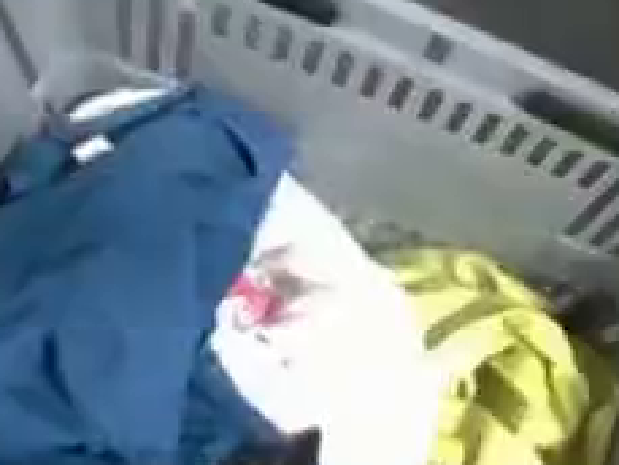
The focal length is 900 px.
Prompt: How far away from the viewer does point (22, 120) sit?
Response: Roughly 48.9 centimeters from the viewpoint.

Prompt: Of point (58, 44) and point (612, 131), which lies nearer to the camera?
Response: Point (612, 131) is closest.

Prompt: Please give distance of point (468, 68) from point (612, 131).
Response: roughly 7.7 centimeters

Prompt: closer one? point (468, 68) / point (398, 263)
Response: That's point (468, 68).

